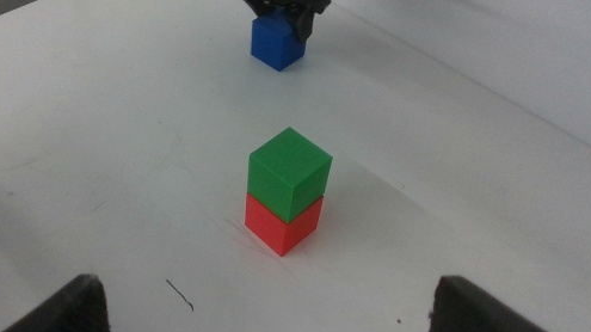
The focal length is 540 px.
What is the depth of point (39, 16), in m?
0.738
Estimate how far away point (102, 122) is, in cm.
60.5
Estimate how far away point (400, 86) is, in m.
0.679
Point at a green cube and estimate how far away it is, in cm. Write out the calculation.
Pixel: (288, 167)
Edge pixels: (262, 202), (313, 143)
Size in the image = sqrt((313 - 262)**2 + (202 - 143)**2) = 78 px
Real size ~ 6.7 cm
Depth = focal length * real size / size in the image = 540 * 6.7 / 78 = 46.4 cm
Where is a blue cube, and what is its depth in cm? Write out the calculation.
Pixel: (278, 48)
Edge pixels: (257, 18), (289, 65)
Size in the image = sqrt((289 - 257)**2 + (65 - 18)**2) = 57 px
Real size ~ 7.1 cm
Depth = focal length * real size / size in the image = 540 * 7.1 / 57 = 67.3 cm
